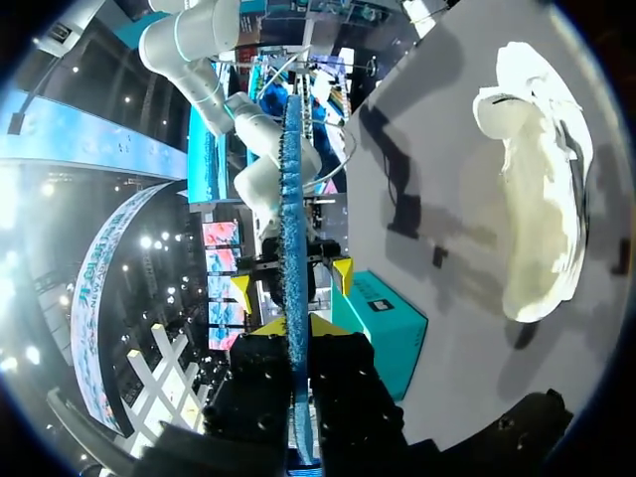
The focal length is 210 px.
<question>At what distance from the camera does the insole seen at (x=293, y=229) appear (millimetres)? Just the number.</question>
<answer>72</answer>
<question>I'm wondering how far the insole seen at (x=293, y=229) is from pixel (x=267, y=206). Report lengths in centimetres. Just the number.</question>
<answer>33.6</answer>
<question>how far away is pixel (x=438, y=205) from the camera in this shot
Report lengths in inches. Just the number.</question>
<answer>13.7</answer>
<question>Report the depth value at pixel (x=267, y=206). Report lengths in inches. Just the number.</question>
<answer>15.5</answer>
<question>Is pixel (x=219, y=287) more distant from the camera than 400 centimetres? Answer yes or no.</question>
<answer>Yes.</answer>
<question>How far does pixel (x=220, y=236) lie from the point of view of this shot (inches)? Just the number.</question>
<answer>245.5</answer>
